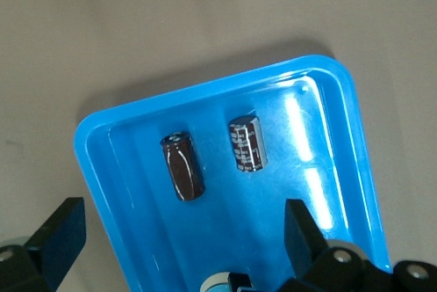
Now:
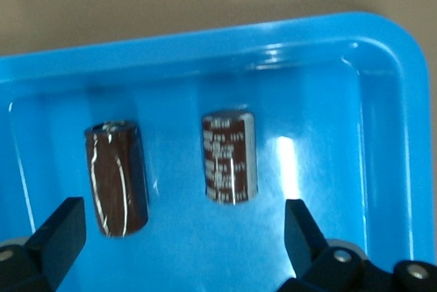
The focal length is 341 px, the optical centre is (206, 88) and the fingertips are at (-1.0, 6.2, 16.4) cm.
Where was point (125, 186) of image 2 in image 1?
[190, 171]
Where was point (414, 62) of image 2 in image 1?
[346, 79]
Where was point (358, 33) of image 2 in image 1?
[311, 66]
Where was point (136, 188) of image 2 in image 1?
[196, 171]
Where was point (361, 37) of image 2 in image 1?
[313, 68]
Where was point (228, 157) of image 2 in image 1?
[247, 146]
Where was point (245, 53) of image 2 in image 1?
[246, 86]
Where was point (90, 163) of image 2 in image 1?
[167, 161]
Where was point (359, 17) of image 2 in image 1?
[309, 57]
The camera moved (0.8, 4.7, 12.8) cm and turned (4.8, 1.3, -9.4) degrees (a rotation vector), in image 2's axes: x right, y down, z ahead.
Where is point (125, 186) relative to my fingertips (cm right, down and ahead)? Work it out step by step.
In image 1: (190, 171)
Lens distortion: small
Without the rotation = (190, 171) rotated by (-4.8, -1.3, 9.4) degrees = (166, 198)
Disparity in x = 166 - 125 = 41 px
Pixels from centre = 166 - 206 = -40 px
Depth = (focal length * move right - pixels from centre * move ahead) / disparity = (341 * 0.8 - (-40) * 12.8) / 41 = (272.8 - (-512)) / 41 = 784.8 / 41 = 19.1 cm
Right of the camera = (x - centre x) * depth / focal length = (125 - 206) * 19.1 / 341 = -4.5 cm
Down from the camera = (y - centre y) * depth / focal length = (186 - 88) * 19.1 / 341 = 5.5 cm
From the fingertips = (right, down, depth) - fingertips = (-4.5, 5.5, 19.1) - (-1.0, 6.2, 16.4) = (-3.5, -0.7, 2.7) cm
Between the fingers? no
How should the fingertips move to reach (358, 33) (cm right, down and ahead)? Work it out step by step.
In image 1: (311, 66)
Lens distortion: small
Without the rotation = (311, 66) rotated by (-4.8, -1.3, 9.4) degrees = (302, 111)
Disparity in y = 111 - 33 = 78 px
Pixels from centre = 111 - 88 = 23 px
Depth = (focal length * move down - pixels from centre * move ahead) / disparity = (341 * 4.7 - 23 * 12.8) / 78 = (1602.7 - 294.4) / 78 = 1308.3 / 78 = 16.8 cm
Right of the camera = (x - centre x) * depth / focal length = (358 - 206) * 16.8 / 341 = 7.5 cm
Down from the camera = (y - centre y) * depth / focal length = (33 - 88) * 16.8 / 341 = -2.7 cm
From the fingertips = (right, down, depth) - fingertips = (7.5, -2.7, 16.8) - (-1.0, 6.2, 16.4) = (8.5, -8.9, 0.4) cm
Between the fingers? no
